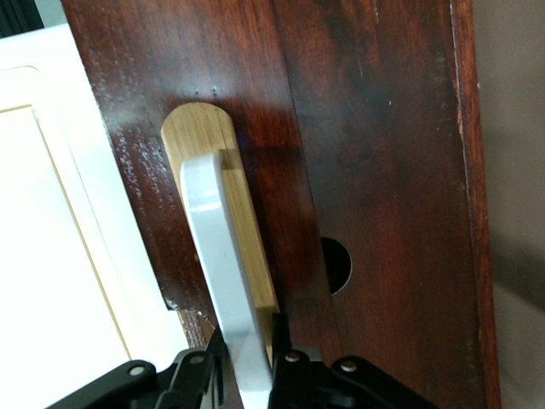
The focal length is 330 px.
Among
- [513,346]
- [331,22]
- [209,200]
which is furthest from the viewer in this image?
[513,346]

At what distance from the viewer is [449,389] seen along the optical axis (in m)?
0.24

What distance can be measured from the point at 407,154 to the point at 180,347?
19.1cm

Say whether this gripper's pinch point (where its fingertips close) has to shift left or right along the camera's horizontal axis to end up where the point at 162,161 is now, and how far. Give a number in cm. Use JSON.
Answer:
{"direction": "left", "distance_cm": 3.5}

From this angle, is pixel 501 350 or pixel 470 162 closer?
pixel 470 162

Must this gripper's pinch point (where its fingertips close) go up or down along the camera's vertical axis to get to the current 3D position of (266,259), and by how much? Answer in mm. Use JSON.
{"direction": "up", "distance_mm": 31}

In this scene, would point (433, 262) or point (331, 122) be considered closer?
point (331, 122)

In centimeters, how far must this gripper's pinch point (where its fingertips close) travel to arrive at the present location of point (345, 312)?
8.2

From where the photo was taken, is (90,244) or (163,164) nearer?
(163,164)

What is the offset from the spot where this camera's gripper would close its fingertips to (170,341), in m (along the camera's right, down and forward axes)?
(-0.058, 0.036, 0.057)

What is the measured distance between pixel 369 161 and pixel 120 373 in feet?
0.53

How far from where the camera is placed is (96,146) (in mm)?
186

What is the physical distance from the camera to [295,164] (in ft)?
0.46

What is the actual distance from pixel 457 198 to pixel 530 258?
0.05 meters

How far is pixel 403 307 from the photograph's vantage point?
219 millimetres

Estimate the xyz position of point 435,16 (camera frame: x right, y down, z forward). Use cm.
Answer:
(8.6, -10.3, 17.6)

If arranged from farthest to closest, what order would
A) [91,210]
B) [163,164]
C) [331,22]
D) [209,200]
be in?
1. [91,210]
2. [331,22]
3. [163,164]
4. [209,200]

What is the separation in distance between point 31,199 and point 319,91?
178 millimetres

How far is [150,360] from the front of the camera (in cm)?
22.3

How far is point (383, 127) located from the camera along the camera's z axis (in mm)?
190

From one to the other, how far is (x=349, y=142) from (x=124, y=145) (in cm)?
12.0

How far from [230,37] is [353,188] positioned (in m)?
0.11

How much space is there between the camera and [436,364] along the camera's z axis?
0.23 metres

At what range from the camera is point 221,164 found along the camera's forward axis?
122mm

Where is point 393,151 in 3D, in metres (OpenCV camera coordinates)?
(0.070, -0.034, 0.194)

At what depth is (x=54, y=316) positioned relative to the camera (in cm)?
21.2

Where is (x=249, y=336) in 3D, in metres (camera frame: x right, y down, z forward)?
(-0.010, 0.048, 0.124)
